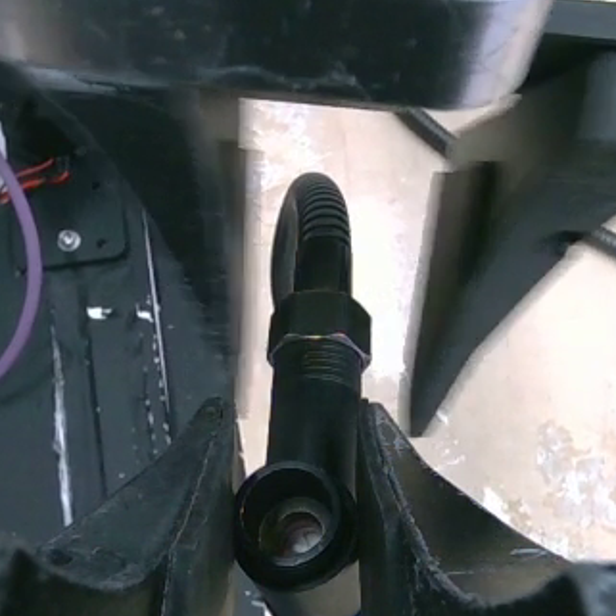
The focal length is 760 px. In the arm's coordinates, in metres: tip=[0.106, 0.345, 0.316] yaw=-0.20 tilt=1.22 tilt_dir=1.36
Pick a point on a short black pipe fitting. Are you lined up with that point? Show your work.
Short black pipe fitting: pixel (296, 530)
Spot straight below the gripper: (298, 422)
Error right in the image ≈ -0.001 m
Error up in the image ≈ -0.023 m
Image right, in the arm's axes = (cos(yaw), sin(yaw)) = (cos(-0.20), sin(-0.20)) = (0.980, -0.199)
Image up, in the arm's axes = (-sin(yaw), cos(yaw)) = (0.199, 0.980)
Move = error right × image right + error up × image up = -0.001 × (0.980, -0.199) + (-0.023) × (0.199, 0.980) = (-0.006, -0.022) m
Goal = tip + move = (0.106, 0.345) + (-0.006, -0.022) = (0.100, 0.323) m
Length of the move = √((-0.006)² + (-0.022)²) = 0.023 m
Lined up (within 0.02 m)? 0.023 ≥ 0.02, so no
